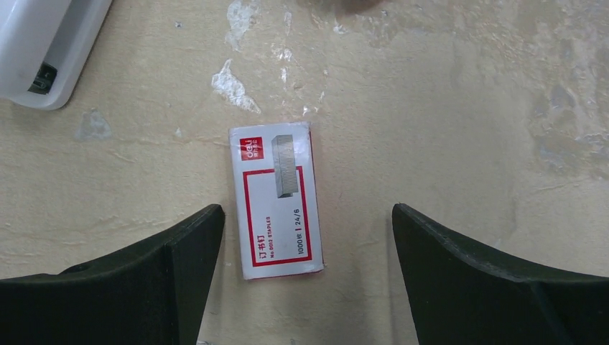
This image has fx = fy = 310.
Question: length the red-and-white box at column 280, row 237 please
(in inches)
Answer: 2.7in

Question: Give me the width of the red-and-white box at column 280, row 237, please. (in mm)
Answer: 35mm

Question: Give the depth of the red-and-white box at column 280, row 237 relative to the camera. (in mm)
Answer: 141mm

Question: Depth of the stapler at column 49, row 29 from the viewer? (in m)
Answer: 0.126m

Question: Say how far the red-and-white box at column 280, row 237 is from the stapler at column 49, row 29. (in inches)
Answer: 5.1in

